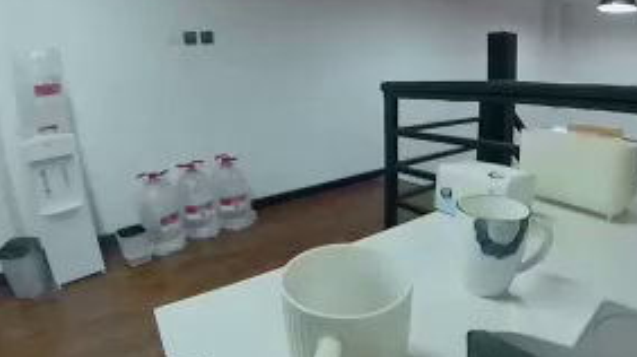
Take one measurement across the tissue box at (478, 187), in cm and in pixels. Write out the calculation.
Physical size ≈ 15.1 cm
Endpoints: (437, 187), (534, 187)
Size in the image = 534 − 437 = 97 px
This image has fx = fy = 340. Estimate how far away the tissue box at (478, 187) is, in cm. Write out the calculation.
Distance from the camera = focal length × physical size ÷ size in the image = 340 × 15.1 ÷ 97 = 52.9 cm
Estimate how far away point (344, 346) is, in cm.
18.9
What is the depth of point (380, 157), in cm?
280.9
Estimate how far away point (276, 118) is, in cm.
229.4
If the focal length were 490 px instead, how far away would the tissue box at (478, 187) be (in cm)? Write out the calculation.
Distance from the camera = focal length × physical size ÷ size in the image = 490 × 15.1 ÷ 97 = 76.3 cm
